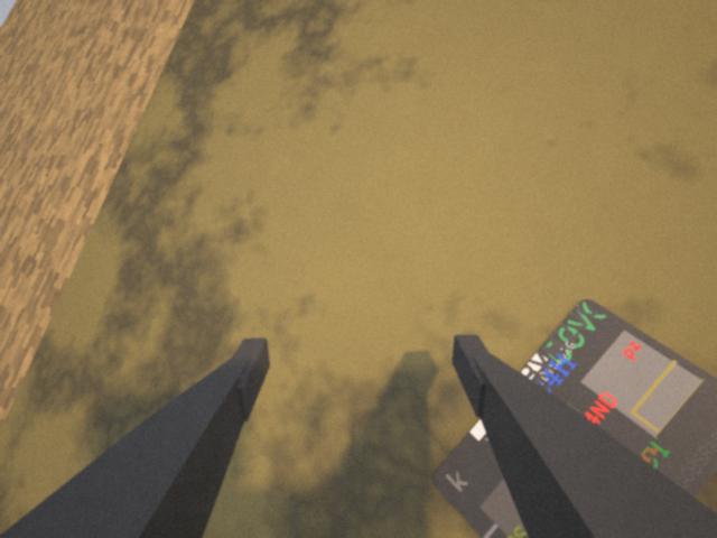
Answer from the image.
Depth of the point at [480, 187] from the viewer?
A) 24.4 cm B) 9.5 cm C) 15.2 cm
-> C
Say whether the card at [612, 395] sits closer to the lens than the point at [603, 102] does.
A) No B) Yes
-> B
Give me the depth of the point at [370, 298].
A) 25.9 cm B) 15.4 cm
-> B
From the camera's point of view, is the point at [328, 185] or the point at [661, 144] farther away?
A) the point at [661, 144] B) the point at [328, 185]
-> B
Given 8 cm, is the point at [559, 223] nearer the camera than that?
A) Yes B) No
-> B
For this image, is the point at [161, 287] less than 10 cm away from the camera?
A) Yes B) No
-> B
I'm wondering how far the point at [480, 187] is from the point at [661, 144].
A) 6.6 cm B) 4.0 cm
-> A
